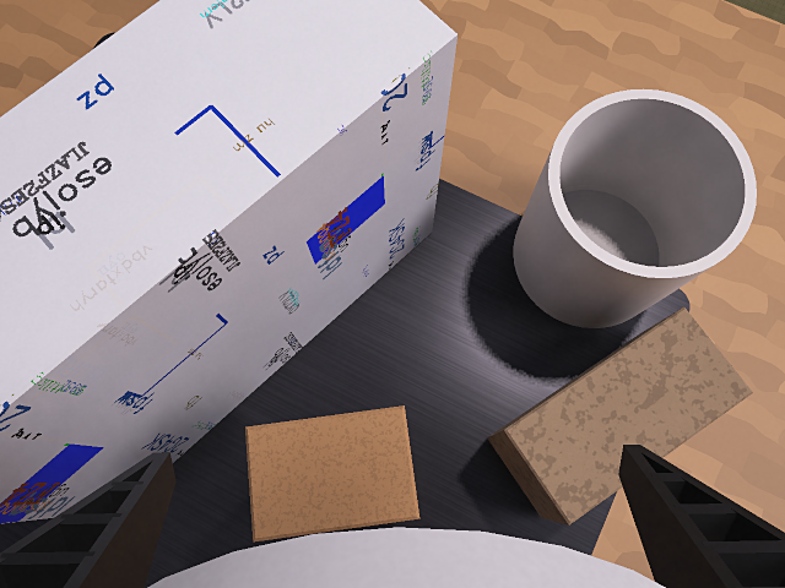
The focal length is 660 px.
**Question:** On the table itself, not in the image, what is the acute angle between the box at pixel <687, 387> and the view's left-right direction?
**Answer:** 33°

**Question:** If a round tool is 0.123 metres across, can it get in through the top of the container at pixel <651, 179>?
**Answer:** No

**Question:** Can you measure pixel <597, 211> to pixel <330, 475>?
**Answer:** 0.186 metres

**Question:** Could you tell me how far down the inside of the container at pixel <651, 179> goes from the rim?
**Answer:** 0.072 metres

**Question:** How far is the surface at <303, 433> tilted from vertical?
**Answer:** 90°

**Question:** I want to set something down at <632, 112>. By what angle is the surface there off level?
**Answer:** 90°

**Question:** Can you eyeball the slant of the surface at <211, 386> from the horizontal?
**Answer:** 90°

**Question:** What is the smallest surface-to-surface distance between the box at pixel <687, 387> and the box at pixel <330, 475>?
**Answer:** 0.034 metres

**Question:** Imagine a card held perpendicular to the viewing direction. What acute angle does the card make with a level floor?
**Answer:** 16°

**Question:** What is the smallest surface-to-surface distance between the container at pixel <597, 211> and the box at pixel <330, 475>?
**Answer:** 0.079 metres

